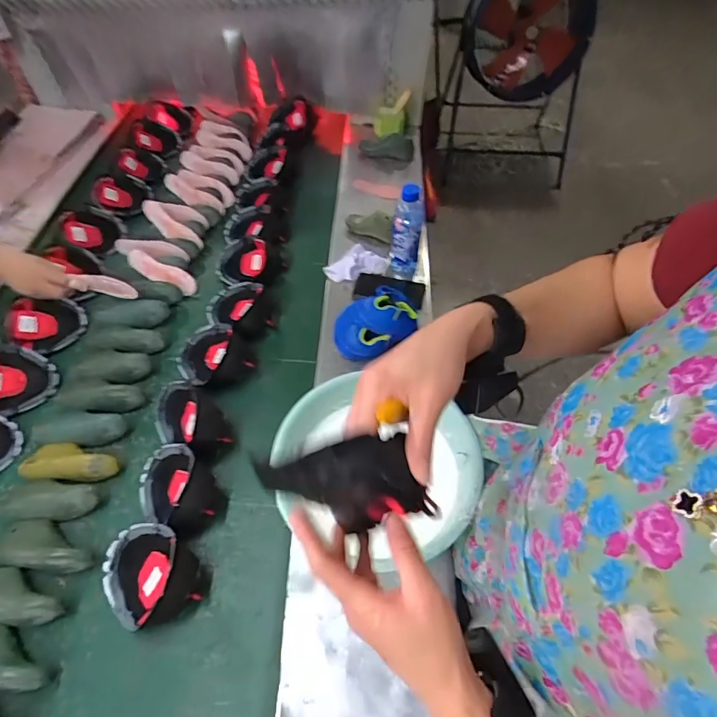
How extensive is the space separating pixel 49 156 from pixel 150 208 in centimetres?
49.3

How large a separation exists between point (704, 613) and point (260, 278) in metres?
1.000

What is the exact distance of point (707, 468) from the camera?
0.619ft

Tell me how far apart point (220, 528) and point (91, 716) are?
27.7 centimetres

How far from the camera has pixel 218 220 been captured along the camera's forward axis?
1.184 meters

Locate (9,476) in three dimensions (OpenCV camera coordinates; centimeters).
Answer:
(-61.6, 20.7, 77.8)

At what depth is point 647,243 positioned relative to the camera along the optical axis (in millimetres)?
368

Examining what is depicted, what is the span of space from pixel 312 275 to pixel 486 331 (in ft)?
2.654

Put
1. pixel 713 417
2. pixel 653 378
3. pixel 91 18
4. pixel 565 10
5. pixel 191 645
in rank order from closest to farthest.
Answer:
pixel 713 417 < pixel 653 378 < pixel 191 645 < pixel 91 18 < pixel 565 10

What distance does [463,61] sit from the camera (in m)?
2.207

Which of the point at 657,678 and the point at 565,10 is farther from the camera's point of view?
the point at 565,10

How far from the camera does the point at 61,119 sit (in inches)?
53.47

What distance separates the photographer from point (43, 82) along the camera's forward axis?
1315 mm

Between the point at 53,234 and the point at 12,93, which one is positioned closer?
the point at 53,234

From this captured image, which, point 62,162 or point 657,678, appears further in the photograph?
point 62,162

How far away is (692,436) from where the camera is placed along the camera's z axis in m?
0.204

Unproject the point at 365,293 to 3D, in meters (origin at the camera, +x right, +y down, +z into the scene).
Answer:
(0.016, -0.150, 1.017)

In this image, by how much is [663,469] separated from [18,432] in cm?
99.2

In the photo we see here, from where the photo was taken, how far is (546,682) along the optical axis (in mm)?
307

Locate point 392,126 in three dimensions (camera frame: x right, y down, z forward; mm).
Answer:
(104, -716, 1361)

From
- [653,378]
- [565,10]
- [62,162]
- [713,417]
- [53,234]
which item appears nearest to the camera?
[713,417]

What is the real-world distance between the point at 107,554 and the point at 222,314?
0.516 m

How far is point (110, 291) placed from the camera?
3.129ft
